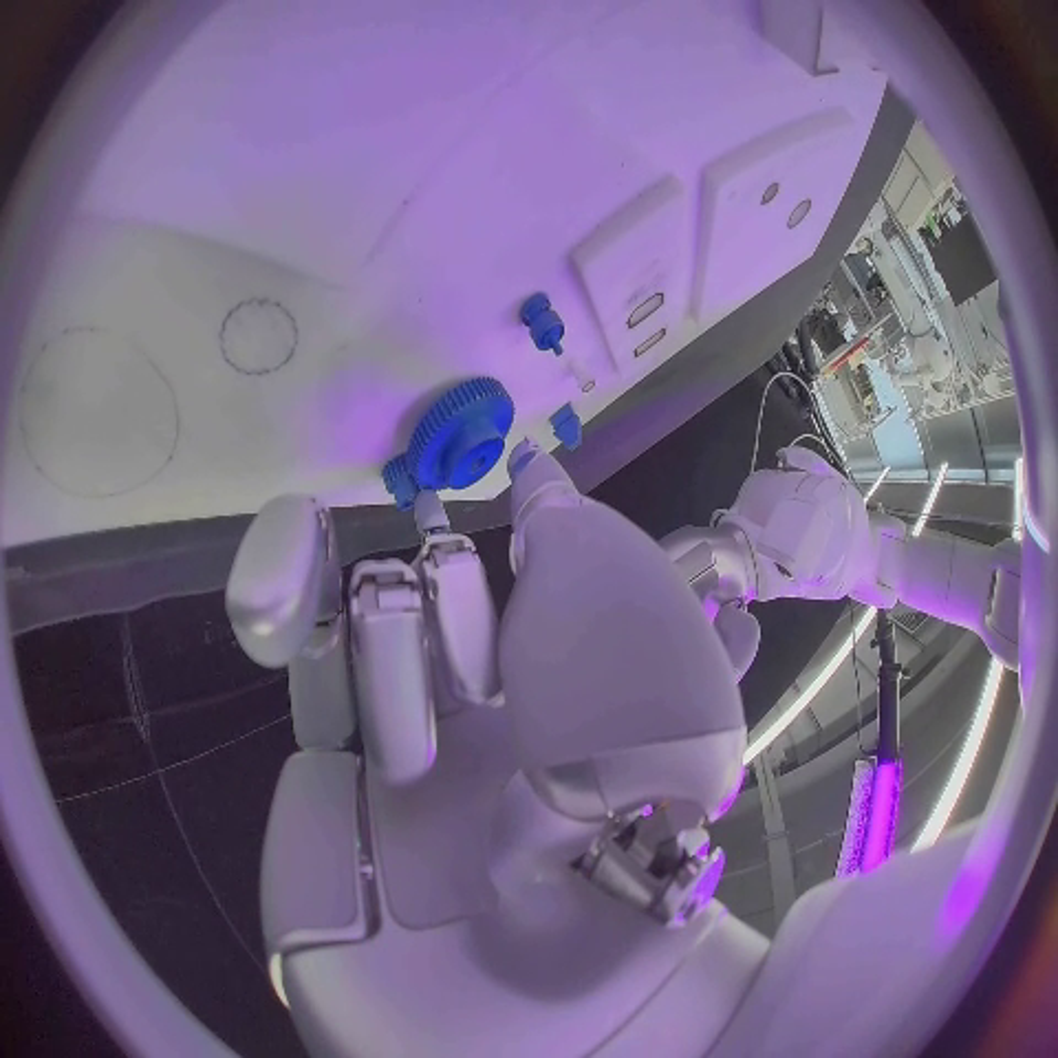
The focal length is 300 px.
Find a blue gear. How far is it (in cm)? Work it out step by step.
Pixel: (461, 439)
Edge pixels: (417, 480), (506, 391)
Apparent size = √((506 - 417)² + (480 - 391)²) = 126 px
Physical size ≈ 5.7 cm
Depth = focal length × physical size / apparent size = 300 × 5.7 / 126 = 13.6 cm
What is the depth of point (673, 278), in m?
0.12
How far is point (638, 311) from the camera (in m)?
0.14
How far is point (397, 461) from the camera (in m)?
0.15
